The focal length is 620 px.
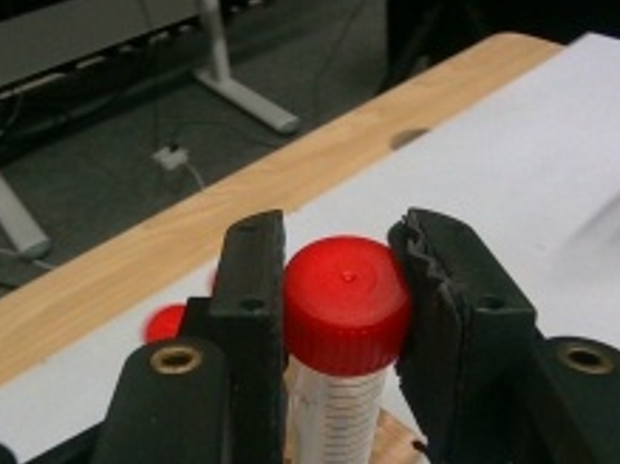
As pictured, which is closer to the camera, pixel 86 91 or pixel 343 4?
pixel 86 91

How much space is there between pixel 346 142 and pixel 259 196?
10.3 centimetres

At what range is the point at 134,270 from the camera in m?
0.443

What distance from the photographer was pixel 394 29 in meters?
1.585

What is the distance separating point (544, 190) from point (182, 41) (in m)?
2.036

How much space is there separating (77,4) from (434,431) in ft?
5.666

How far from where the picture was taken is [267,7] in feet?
8.069

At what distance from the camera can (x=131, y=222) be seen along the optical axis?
1.452m

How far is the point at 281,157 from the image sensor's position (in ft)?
1.785

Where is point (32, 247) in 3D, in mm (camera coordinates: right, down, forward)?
(-632, 35, 1372)

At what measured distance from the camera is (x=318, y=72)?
196.5 centimetres

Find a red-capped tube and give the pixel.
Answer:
(338,383)

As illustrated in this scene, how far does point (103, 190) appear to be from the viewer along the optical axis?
1559mm

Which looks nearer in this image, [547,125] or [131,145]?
[547,125]

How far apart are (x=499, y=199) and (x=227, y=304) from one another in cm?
39.9

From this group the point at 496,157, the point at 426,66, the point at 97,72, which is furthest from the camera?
the point at 97,72

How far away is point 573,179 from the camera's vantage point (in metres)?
0.460

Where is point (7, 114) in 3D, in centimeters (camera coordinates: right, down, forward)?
(-93.4, -36.2, 185.9)
